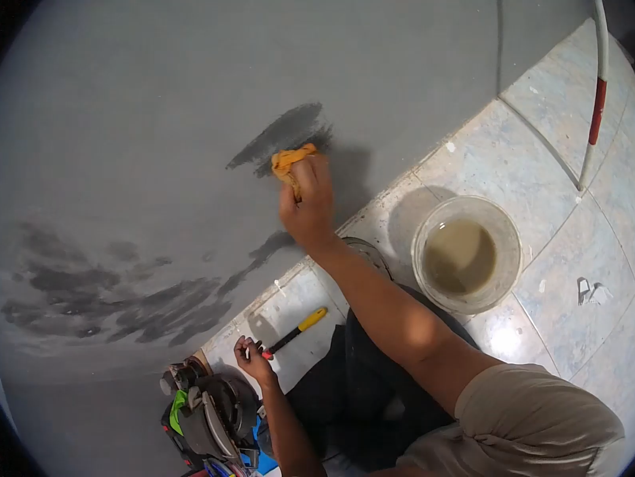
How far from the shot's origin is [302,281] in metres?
0.71

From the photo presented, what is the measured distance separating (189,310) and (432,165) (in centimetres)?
77.5

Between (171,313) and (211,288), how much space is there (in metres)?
0.15

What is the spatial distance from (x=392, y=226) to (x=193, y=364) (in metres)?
1.04

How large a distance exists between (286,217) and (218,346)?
79.5 centimetres

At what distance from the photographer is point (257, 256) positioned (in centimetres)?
55.8

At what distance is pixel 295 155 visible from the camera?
32.5 cm

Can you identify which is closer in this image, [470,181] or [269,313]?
[470,181]

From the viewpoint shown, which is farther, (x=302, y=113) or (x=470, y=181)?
(x=470, y=181)

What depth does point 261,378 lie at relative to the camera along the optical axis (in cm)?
53.6

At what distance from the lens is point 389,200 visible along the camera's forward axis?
24.40 inches

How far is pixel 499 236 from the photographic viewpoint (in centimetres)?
38.6

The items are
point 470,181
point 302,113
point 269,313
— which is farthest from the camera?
point 269,313

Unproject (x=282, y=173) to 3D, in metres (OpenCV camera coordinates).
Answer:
(-0.050, -0.090, 0.330)

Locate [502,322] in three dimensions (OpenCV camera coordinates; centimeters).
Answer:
(44.8, 20.9, 44.1)

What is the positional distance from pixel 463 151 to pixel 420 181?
15.2cm

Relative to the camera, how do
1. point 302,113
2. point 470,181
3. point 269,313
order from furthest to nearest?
point 269,313, point 470,181, point 302,113

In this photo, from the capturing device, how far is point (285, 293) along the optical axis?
732 mm

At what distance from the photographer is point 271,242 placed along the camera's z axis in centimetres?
54.3

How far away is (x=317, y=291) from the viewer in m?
0.69

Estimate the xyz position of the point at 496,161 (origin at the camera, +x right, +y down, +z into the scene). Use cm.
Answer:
(46.2, -20.1, 48.4)

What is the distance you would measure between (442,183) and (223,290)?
64.0cm
